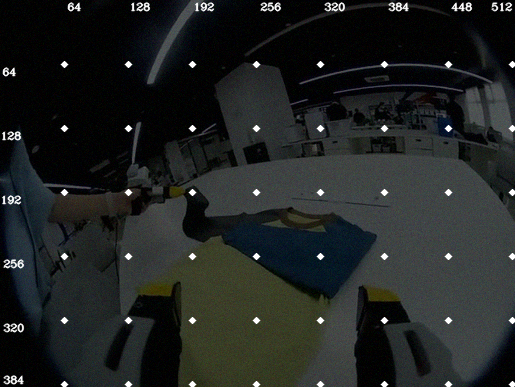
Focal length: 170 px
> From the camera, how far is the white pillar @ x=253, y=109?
Roughly 2.60 m.
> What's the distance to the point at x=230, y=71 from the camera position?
About 2.54 m from the camera.
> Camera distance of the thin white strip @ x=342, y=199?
I'd say 0.42 m.
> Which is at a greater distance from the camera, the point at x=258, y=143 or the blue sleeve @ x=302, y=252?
It's the point at x=258, y=143.
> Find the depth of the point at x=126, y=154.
Close to 4.04 m.
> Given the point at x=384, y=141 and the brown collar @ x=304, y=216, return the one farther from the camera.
The point at x=384, y=141 is further away.
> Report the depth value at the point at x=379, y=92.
It's roughly 3.85 m from the lens.
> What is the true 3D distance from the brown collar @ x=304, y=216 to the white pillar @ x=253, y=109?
About 2.79 m.
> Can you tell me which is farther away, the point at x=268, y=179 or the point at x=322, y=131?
It would be the point at x=322, y=131.
